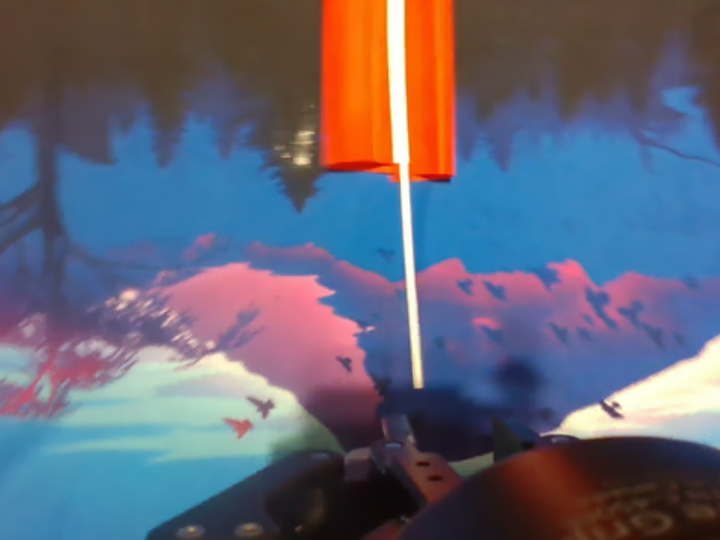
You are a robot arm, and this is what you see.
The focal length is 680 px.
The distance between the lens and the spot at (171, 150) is 0.42 meters.
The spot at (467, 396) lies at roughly 0.44 meters from the camera.
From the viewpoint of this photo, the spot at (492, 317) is 0.44 meters away.
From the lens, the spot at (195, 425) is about 0.43 meters away.
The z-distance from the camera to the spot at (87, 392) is 0.43 meters.
